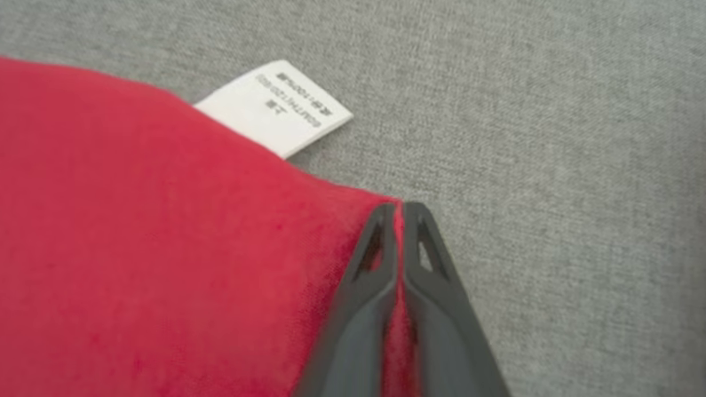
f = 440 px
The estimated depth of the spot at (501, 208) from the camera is 11.2 cm.
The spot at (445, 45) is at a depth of 12.5 cm.
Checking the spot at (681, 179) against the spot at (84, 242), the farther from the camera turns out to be the spot at (681, 179).
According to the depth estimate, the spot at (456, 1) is 13.1 cm from the camera.
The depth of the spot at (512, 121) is 12.0 cm.
